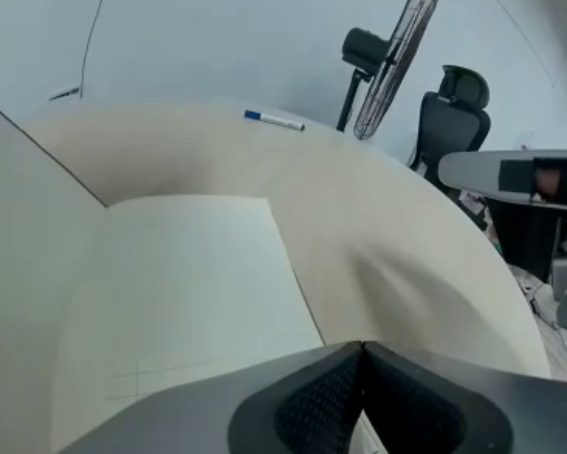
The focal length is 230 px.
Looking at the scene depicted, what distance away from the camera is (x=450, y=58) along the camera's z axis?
1.325 meters

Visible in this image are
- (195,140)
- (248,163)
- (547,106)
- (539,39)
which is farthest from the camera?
(547,106)

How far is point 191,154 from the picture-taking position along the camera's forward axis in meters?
0.338

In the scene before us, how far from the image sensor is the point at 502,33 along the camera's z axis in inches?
44.59

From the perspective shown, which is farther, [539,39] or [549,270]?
[539,39]

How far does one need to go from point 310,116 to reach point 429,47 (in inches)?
43.41

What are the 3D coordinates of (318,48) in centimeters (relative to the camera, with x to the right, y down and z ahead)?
(14.3, -108.8, 122.7)

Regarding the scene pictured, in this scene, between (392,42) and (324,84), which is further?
(324,84)

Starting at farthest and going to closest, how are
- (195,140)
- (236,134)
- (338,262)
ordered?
(236,134) > (195,140) > (338,262)

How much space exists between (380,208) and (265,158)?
19.3 cm

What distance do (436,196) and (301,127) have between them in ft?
1.180

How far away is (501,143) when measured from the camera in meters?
2.013

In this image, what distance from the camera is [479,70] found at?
4.583 ft

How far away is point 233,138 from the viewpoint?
419mm

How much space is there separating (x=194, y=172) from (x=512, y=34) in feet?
9.705

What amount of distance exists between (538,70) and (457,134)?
259.6cm

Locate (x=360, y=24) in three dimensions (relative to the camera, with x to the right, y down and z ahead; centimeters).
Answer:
(38.2, -128.8, 114.1)

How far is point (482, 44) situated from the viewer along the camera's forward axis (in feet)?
4.024

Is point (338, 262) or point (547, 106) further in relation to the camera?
point (547, 106)

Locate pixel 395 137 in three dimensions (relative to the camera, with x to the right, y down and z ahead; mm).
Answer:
(911, -784, 1740)

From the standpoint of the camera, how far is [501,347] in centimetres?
13.7

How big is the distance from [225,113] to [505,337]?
66.7 centimetres

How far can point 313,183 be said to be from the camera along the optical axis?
13.11 inches
